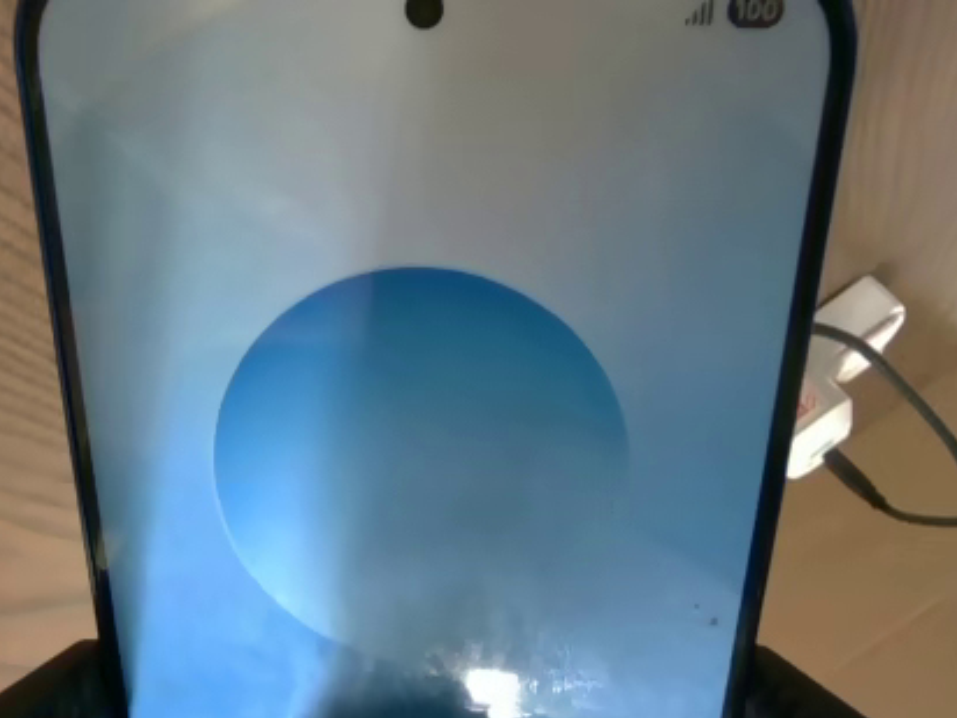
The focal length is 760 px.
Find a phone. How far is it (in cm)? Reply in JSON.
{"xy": [433, 221], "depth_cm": 7.2}
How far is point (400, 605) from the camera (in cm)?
8.4
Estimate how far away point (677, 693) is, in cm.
8.7
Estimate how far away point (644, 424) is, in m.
0.078
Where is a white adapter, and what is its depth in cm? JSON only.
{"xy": [867, 312], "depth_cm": 39.4}
